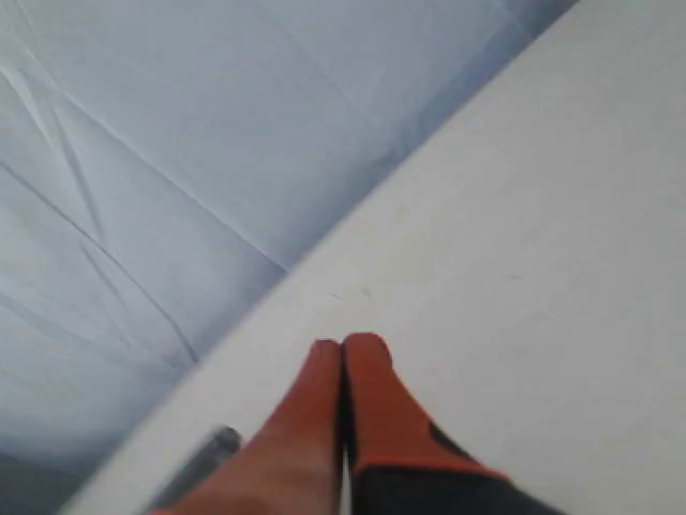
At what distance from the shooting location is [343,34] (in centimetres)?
60.6

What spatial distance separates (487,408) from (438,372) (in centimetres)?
5.6

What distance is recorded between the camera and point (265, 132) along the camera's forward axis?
2.096ft

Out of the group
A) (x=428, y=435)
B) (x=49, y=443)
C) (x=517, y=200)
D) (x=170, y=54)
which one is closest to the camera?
(x=428, y=435)

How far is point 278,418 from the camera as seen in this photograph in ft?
0.272

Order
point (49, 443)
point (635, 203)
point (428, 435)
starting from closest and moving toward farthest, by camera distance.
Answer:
point (428, 435) → point (635, 203) → point (49, 443)

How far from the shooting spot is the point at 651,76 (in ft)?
1.445

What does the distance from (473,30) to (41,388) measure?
73.7 centimetres

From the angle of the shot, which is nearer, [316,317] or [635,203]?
[635,203]

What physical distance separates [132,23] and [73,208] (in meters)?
0.226

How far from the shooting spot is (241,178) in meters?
0.659

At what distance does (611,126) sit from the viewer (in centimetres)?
43.6

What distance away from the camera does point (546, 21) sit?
2.158 ft

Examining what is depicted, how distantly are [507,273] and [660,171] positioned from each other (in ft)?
0.409

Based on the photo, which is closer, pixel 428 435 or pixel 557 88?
pixel 428 435

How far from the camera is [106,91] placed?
1.888 ft

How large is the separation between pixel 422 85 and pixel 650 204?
0.365 m

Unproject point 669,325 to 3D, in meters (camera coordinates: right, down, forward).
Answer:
(0.179, 0.050, 0.290)

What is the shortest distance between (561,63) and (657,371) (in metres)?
0.386

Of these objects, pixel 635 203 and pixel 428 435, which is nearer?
pixel 428 435

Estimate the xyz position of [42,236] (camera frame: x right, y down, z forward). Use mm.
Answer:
(-355, 2, 633)

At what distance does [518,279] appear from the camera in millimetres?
397

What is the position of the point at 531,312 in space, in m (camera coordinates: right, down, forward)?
(0.131, 0.054, 0.367)
